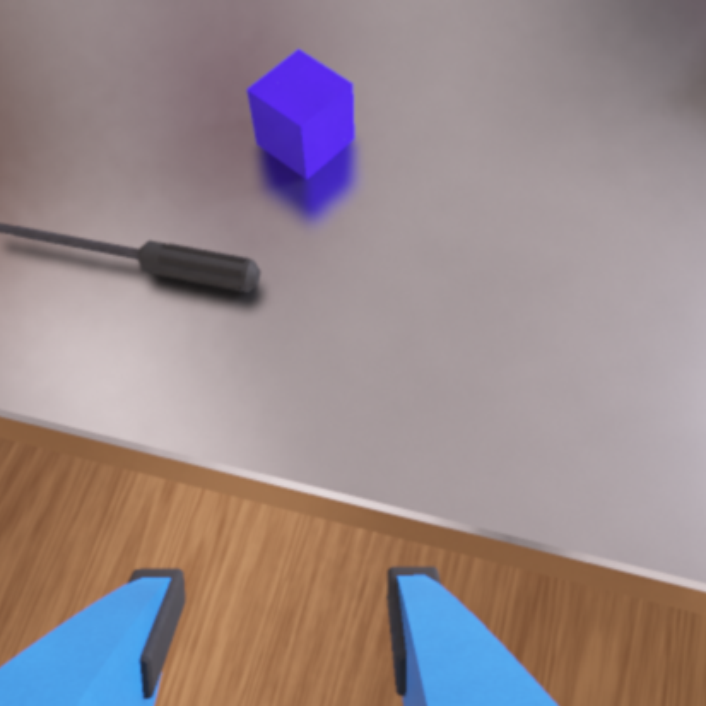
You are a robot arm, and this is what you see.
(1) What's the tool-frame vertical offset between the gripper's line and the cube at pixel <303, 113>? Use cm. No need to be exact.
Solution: up by 8
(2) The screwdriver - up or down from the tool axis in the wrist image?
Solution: up
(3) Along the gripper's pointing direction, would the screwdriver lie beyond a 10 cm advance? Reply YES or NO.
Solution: YES
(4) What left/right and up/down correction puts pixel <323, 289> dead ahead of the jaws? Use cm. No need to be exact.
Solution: right by 0, up by 2
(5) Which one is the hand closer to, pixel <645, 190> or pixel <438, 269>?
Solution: pixel <438, 269>
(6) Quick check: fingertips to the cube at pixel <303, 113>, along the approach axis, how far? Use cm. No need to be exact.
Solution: 22
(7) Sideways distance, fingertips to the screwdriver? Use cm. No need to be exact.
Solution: left by 6
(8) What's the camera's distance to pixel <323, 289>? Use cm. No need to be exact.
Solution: 33
